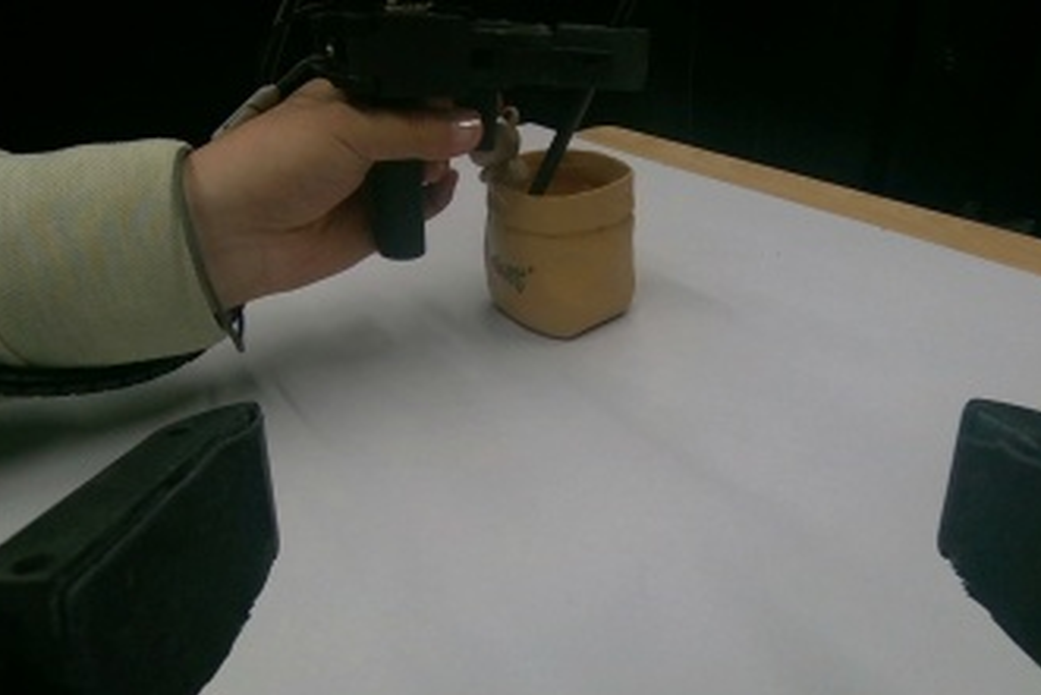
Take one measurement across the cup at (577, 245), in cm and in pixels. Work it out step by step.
Actual span ≈ 7.6 cm
Edges: (485, 245), (633, 245)
Span in pixels = 633 − 485 = 148 px
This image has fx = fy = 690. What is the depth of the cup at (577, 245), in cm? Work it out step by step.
Distance from the camera = focal length × actual span ÷ span in pixels = 690 × 7.6 ÷ 148 = 35.4 cm
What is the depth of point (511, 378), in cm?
33.3
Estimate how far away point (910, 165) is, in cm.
149.6
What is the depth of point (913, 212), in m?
0.513
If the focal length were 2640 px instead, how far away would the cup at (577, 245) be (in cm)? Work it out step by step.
Distance from the camera = focal length × actual span ÷ span in pixels = 2640 × 7.6 ÷ 148 = 135.6 cm
